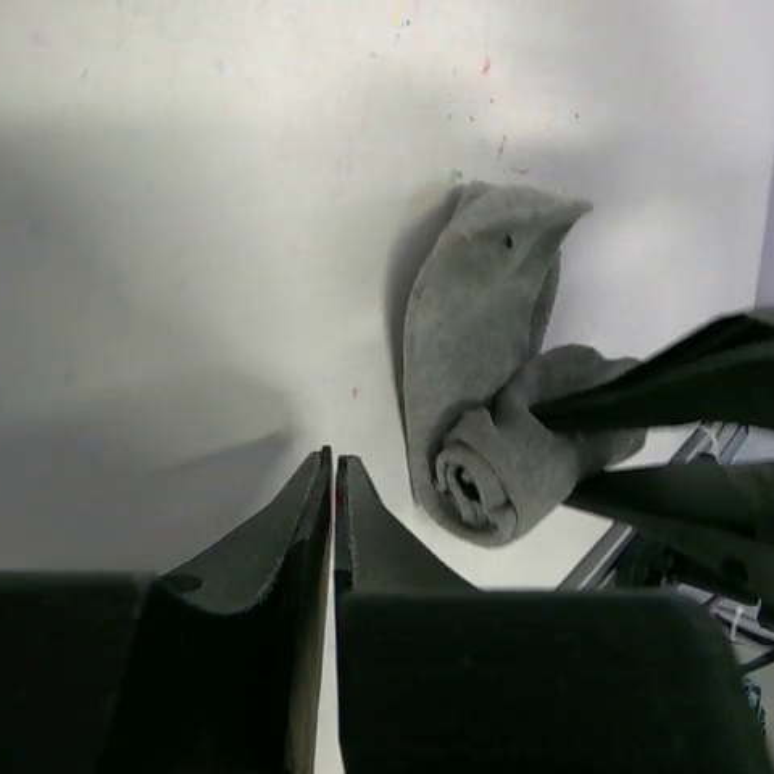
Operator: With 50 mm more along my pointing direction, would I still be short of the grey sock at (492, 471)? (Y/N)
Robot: N.
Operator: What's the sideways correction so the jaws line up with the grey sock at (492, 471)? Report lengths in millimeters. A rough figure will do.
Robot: Right: 47 mm.
